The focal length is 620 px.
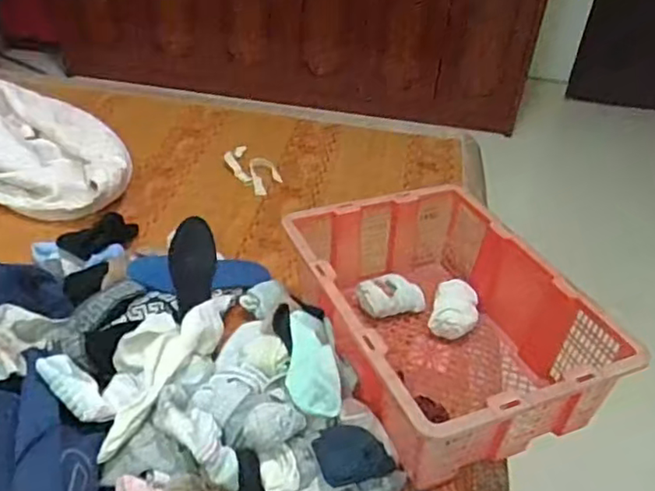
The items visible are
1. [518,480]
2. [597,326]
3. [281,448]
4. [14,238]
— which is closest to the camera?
[281,448]

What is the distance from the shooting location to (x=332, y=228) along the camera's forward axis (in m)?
1.024

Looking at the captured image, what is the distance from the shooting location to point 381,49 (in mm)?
2303

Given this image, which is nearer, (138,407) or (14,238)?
(138,407)

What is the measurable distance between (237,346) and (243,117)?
813 millimetres

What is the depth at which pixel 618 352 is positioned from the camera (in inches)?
31.91

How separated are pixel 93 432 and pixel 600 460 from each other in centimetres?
94.7

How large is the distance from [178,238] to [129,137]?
1.941 ft

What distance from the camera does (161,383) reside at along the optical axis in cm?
78.7

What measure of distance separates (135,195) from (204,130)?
1.023 feet

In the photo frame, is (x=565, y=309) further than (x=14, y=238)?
No

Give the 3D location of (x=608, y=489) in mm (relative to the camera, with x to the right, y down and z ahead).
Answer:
(541, 470, 1188)

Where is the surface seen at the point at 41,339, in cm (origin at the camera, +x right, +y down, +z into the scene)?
(-40.4, 13.3, 88.5)

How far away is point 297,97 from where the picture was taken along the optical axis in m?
2.535

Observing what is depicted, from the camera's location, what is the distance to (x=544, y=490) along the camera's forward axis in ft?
4.273

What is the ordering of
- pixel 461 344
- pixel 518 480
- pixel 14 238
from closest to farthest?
pixel 461 344, pixel 14 238, pixel 518 480

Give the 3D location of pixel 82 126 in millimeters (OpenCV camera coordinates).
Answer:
(-527, -255, 1343)

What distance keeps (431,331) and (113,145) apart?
78.3cm

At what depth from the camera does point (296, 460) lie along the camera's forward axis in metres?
0.744

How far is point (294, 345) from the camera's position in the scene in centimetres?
89.4

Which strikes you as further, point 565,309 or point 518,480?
point 518,480

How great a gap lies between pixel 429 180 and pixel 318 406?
751 millimetres

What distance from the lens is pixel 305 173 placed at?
1436 millimetres
